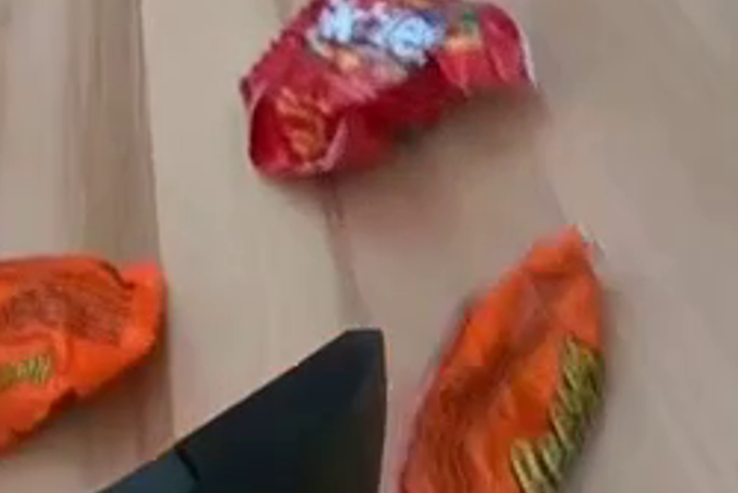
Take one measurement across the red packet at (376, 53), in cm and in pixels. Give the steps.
True size ~ 6.5 cm
Edge pixels: (249, 114), (484, 3)
Size in the image = sqrt((484 - 249)**2 + (114 - 3)**2) = 260 px
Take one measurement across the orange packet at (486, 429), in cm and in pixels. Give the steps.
True size ~ 2.9 cm
Edge pixels: (423, 397), (568, 470)
Size in the image = sqrt((568 - 423)**2 + (470 - 397)**2) = 162 px
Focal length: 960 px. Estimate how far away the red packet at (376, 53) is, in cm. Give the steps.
Depth = focal length * true size / size in the image = 960 * 6.5 / 260 = 24.0 cm
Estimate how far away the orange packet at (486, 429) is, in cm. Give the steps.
Depth = focal length * true size / size in the image = 960 * 2.9 / 162 = 17.2 cm
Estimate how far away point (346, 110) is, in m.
0.219
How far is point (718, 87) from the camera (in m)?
0.217
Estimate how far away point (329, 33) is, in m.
0.240
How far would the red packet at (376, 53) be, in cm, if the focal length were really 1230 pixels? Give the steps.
Depth = focal length * true size / size in the image = 1230 * 6.5 / 260 = 30.8 cm
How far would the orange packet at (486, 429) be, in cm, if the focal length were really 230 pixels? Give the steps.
Depth = focal length * true size / size in the image = 230 * 2.9 / 162 = 4.1 cm
